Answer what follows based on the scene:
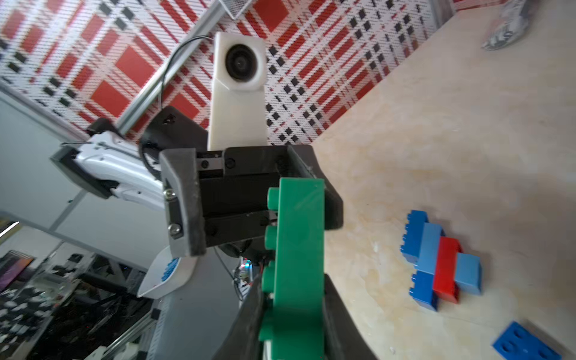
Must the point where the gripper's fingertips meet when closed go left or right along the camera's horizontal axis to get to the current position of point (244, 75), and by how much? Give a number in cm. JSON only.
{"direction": "left", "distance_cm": 3.4}

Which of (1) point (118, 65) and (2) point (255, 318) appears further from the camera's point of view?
(1) point (118, 65)

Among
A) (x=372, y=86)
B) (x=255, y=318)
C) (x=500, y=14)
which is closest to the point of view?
(x=255, y=318)

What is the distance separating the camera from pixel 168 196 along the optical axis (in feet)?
0.39

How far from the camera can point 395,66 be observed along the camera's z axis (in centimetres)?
67.7

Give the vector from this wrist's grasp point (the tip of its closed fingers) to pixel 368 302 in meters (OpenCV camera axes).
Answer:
(0.116, 0.123, 0.204)

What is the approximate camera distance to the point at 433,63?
515 mm

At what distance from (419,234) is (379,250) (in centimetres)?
7.4

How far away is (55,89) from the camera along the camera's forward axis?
538mm

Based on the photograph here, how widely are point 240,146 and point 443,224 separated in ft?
1.01

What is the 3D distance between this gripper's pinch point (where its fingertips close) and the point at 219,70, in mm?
139

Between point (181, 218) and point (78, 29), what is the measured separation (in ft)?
2.27

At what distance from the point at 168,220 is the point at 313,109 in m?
0.63

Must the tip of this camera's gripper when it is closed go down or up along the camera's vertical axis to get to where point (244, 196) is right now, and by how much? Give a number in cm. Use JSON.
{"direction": "up", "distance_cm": 3.7}

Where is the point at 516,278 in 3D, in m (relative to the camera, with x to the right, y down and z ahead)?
(0.248, 0.103, 0.220)

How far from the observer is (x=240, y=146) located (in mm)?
163

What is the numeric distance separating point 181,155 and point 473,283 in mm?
306

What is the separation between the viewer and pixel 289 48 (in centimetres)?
59.3

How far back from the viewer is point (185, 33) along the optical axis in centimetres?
53.3

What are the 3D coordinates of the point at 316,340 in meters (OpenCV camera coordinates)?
(0.010, 0.057, 0.075)

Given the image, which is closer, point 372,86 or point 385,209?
point 385,209

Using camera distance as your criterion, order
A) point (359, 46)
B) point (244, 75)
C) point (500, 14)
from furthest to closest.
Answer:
point (359, 46) > point (500, 14) > point (244, 75)

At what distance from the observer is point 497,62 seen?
0.39 meters

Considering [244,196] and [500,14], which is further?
[500,14]

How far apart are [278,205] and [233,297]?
499 mm

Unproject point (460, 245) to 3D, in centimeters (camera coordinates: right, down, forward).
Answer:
(21.2, 7.9, 25.0)

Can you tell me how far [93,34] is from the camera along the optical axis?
1.648 ft
